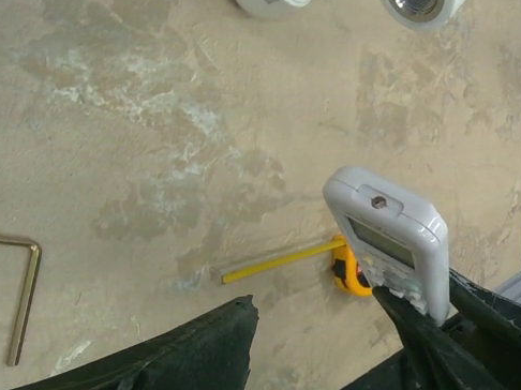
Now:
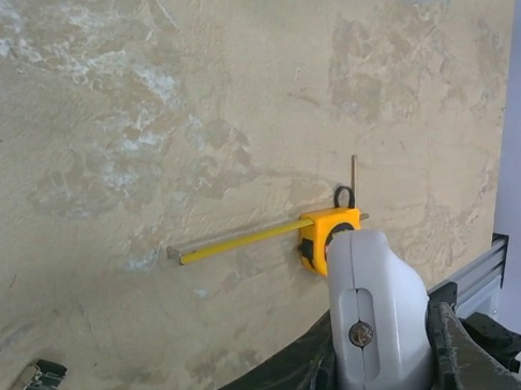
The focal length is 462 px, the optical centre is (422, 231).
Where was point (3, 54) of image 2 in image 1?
[74, 99]
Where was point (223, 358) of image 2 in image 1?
[263, 374]
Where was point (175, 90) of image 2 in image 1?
[216, 124]
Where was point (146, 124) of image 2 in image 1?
[191, 156]
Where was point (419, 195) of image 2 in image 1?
[448, 216]
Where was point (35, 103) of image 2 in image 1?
[99, 140]
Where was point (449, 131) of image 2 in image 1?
[475, 153]
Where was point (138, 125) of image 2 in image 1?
[185, 157]
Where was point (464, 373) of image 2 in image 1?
on the gripper
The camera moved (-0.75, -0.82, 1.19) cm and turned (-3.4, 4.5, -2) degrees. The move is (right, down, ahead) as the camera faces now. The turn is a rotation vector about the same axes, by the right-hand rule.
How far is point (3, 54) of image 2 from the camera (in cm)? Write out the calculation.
Match in image 1: (74, 99)
Lens distortion: small
Corrected for the turn = (74, 99) rotated by (3.4, -4.5, 2) degrees = (11, 45)
Parallax in y = 45 - 54 = -9 px, too small to triangulate
Depth by eye ~ 19.5 cm
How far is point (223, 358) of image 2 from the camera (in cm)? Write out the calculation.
Match in image 1: (263, 374)
Lens distortion: small
Corrected for the turn = (263, 374) rotated by (3.4, -4.5, 2) degrees = (220, 342)
Parallax in y = 342 - 358 = -16 px
Pixels from centre = 342 - 231 = 111 px
Depth = (focal length * move down - pixels from centre * move ahead) / parallax = (462 * (-0.82) - 111 * 1.19) / (-16) = (-378.84 - 132.09) / (-16) = -510.93 / (-16) = 31.9 cm
